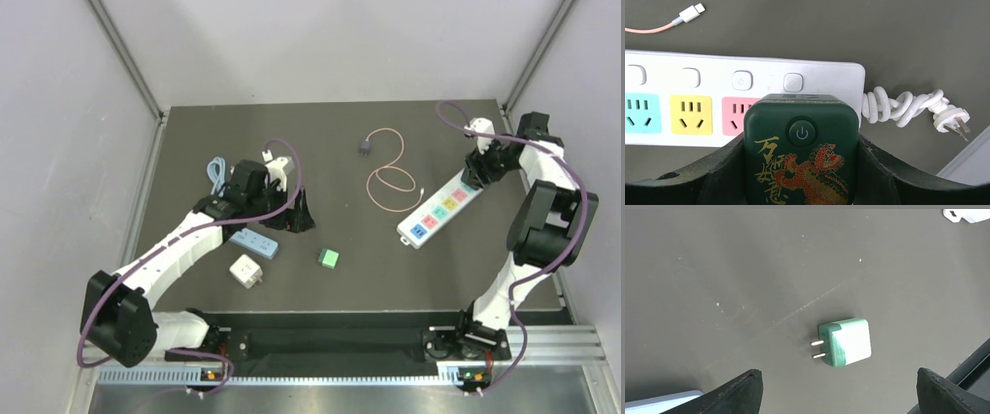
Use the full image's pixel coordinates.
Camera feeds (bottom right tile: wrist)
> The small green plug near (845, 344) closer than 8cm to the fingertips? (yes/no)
no
